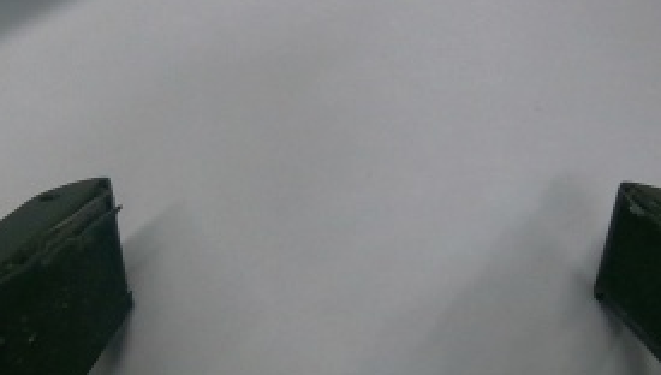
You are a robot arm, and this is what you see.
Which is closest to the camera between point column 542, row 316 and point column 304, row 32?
point column 542, row 316

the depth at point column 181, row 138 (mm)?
111 millimeters

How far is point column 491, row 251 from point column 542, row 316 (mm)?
15 millimeters

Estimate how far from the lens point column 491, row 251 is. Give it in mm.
102 millimeters

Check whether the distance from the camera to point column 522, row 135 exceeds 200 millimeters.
no

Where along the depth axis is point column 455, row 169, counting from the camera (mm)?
110 millimeters

